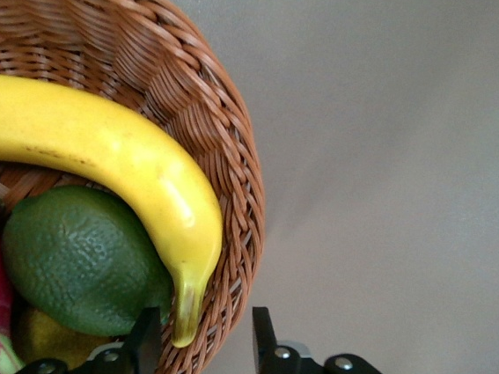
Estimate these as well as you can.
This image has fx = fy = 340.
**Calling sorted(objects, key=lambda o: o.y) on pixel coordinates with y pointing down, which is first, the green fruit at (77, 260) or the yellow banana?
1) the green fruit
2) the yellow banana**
2

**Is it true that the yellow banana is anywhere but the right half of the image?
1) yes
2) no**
1

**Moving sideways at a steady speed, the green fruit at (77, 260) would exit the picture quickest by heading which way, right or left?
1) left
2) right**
1

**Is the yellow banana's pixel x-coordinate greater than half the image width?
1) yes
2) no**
2

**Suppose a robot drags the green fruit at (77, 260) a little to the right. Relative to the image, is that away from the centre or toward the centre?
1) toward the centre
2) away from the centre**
1

